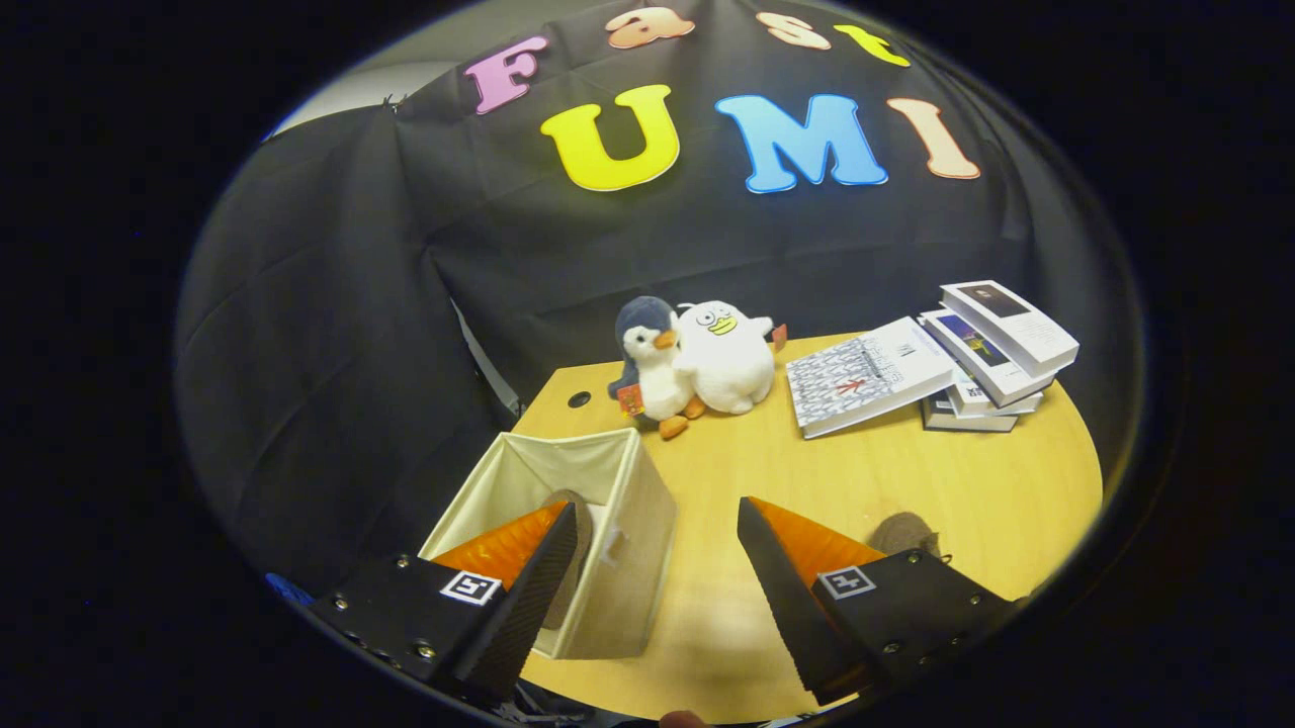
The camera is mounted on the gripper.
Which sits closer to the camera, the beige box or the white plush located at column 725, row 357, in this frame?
the beige box
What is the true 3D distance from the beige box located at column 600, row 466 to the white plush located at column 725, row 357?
around 25.7 cm
